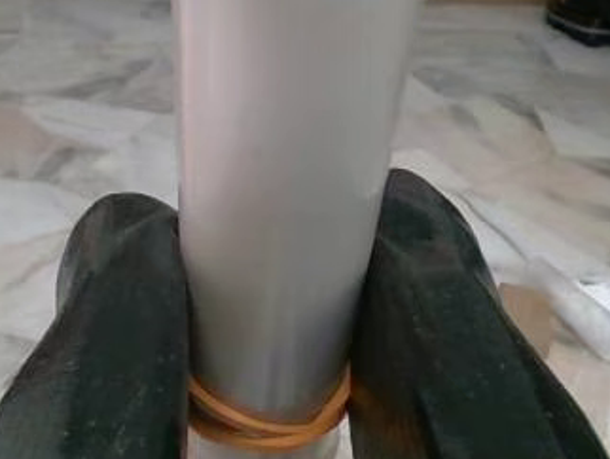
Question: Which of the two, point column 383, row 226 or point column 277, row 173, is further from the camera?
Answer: As for point column 383, row 226 and point column 277, row 173, the farther away is point column 383, row 226.

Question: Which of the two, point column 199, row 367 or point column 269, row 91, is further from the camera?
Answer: As for point column 199, row 367 and point column 269, row 91, the farther away is point column 199, row 367.

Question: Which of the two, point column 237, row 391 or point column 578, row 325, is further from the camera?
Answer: As for point column 237, row 391 and point column 578, row 325, the farther away is point column 578, row 325.

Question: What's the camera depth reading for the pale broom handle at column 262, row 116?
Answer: The z-distance from the camera to the pale broom handle at column 262, row 116 is 7 centimetres.

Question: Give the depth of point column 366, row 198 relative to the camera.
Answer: Seen from the camera, point column 366, row 198 lies at a depth of 8 centimetres.

